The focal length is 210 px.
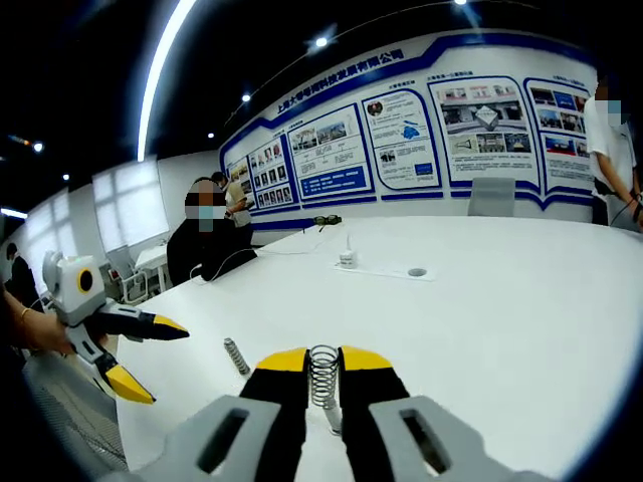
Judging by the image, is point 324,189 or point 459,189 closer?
point 459,189

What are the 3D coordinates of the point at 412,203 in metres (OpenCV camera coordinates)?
(0.913, -0.470, 2.054)

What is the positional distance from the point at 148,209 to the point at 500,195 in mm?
5516

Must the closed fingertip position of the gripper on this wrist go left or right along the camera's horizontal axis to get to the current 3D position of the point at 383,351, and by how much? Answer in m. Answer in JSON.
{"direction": "right", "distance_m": 0.069}

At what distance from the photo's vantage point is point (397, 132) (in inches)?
72.45

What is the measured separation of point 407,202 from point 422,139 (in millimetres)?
697

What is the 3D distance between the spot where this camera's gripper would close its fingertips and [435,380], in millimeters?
147

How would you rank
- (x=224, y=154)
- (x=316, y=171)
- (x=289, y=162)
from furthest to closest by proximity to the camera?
(x=224, y=154) → (x=289, y=162) → (x=316, y=171)

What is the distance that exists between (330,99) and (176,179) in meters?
3.794

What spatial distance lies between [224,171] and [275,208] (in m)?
2.019

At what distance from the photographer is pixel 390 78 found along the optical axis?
5.257 feet

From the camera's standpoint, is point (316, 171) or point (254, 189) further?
point (254, 189)

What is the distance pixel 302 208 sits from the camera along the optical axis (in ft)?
10.258

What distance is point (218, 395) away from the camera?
0.194 metres

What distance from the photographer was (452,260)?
43.4cm

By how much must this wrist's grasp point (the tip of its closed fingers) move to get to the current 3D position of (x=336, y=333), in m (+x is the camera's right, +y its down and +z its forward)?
(0.012, 0.065, 0.168)

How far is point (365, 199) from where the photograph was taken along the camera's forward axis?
241.0 cm

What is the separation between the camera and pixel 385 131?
191.0 cm

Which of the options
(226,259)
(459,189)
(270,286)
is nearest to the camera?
(270,286)

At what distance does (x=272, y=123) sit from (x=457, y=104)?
8.697 feet

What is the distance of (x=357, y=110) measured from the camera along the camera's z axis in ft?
6.565

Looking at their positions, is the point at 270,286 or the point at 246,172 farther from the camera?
the point at 246,172

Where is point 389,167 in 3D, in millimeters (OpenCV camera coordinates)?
(678, -860, 2058)

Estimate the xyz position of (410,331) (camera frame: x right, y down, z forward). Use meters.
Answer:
(0.117, 0.116, 0.260)

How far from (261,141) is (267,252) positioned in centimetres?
310.4

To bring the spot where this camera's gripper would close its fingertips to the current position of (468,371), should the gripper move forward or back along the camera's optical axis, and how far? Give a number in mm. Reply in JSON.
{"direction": "forward", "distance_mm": 39}

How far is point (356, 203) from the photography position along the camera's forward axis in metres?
2.514
